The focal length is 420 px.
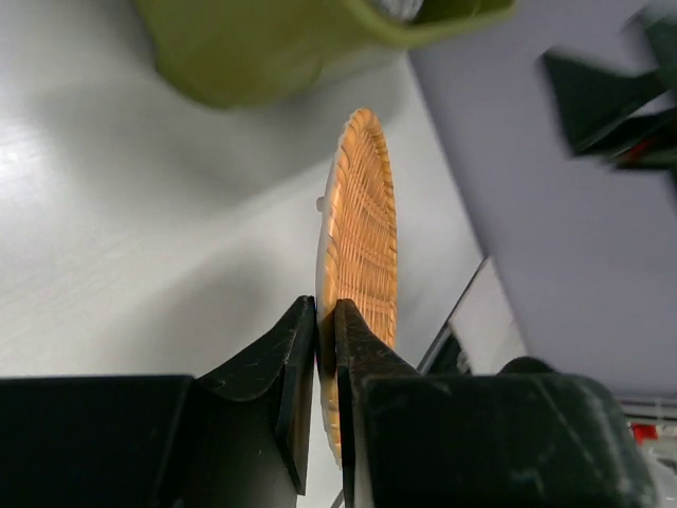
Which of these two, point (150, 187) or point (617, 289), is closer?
point (150, 187)

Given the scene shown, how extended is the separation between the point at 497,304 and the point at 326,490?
1.467ft

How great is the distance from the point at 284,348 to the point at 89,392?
6.3 cm

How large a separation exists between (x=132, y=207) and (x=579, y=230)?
0.588 m

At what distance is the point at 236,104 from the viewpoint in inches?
12.36

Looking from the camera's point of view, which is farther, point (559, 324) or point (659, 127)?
point (559, 324)

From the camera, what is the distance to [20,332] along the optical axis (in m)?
0.212

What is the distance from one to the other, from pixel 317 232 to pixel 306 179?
5.1cm

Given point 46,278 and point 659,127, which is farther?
point 659,127

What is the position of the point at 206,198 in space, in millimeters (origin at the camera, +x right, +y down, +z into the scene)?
(-100, -46, 306)

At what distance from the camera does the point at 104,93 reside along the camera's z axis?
0.856 ft

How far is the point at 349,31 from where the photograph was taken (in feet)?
0.761

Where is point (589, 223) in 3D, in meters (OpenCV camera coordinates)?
(0.357, -0.052, 0.589)

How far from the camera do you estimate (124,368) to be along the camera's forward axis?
24.7cm

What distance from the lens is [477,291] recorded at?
630 millimetres

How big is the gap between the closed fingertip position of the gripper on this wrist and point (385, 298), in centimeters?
10.0

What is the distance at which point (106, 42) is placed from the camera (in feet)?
0.875

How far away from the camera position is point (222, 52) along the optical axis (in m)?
0.267

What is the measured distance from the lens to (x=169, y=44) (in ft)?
0.916

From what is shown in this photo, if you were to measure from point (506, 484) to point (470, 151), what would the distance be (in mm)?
654

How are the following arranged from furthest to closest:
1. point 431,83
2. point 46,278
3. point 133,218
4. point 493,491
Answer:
point 431,83, point 133,218, point 46,278, point 493,491

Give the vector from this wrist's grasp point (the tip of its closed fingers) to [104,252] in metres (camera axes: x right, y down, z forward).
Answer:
(-0.137, -0.021, 0.098)

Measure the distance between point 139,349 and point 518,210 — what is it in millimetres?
566

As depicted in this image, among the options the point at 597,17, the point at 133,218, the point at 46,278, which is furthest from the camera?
the point at 597,17

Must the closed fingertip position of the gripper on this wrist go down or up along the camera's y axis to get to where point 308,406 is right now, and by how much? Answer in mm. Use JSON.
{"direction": "down", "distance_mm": 20}

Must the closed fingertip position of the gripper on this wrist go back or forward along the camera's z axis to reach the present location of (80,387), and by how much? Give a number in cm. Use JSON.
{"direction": "back", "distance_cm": 11.6}

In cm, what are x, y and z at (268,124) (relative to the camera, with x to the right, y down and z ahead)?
(-6.5, -12.0, 36.4)
